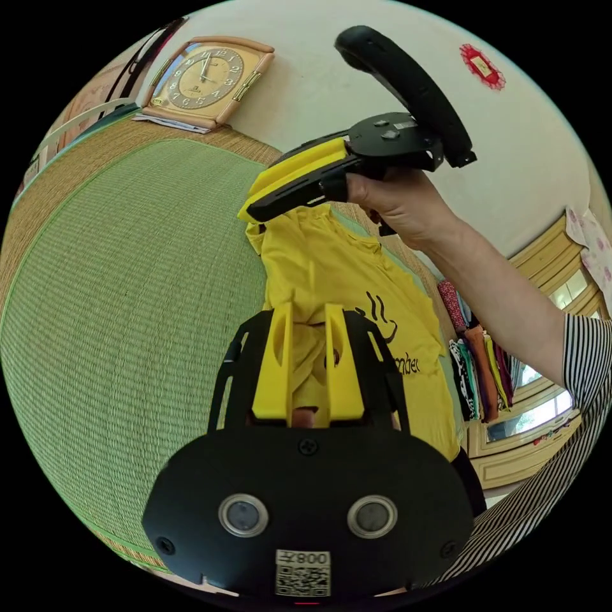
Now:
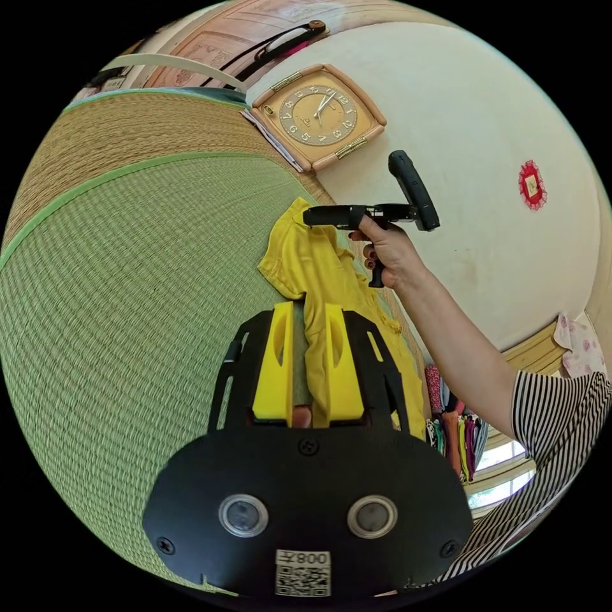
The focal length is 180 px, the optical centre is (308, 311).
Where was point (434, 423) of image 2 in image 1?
[458, 344]
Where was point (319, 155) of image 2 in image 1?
[219, 108]
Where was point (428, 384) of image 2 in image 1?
[443, 301]
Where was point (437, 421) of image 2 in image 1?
[461, 340]
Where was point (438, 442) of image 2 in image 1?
[467, 365]
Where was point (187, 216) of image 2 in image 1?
[70, 237]
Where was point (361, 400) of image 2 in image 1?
on the gripper
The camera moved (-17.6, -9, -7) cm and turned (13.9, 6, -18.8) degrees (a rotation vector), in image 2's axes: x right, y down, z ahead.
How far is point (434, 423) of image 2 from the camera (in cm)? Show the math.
In image 1: (458, 344)
Lens distortion: too large to triangulate
Depth by eye ≈ 81.0 cm
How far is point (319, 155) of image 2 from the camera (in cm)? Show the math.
In image 1: (219, 108)
Lens distortion: too large to triangulate
Depth by eye ≈ 57.3 cm
